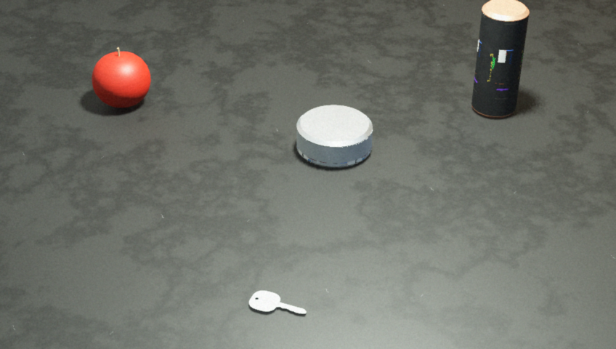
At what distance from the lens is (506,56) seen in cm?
121.2

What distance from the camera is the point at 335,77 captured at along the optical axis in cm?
134.1

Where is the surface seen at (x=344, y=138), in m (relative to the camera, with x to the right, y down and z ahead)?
(0.040, -0.039, 1.158)

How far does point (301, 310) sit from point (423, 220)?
0.190 m

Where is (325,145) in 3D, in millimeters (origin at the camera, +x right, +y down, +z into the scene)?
(19, -32, 1154)

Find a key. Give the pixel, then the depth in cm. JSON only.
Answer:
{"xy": [271, 304], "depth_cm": 98.2}

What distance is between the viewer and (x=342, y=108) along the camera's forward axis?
3.971 ft

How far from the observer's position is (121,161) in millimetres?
1180

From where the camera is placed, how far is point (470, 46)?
55.68 inches

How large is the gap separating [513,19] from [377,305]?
0.393 m

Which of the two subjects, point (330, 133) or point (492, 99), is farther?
point (492, 99)

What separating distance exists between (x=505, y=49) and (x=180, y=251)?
0.442 meters

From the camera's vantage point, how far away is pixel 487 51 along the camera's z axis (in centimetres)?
121.8

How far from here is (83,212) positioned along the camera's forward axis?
110.1 centimetres

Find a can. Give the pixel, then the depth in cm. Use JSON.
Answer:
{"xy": [334, 136], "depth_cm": 116.2}

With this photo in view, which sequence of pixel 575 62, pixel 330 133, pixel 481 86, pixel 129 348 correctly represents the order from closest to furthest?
pixel 129 348 < pixel 330 133 < pixel 481 86 < pixel 575 62

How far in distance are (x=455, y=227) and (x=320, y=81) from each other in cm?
32.8

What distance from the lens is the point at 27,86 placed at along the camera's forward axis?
1316mm

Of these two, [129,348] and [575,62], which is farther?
[575,62]
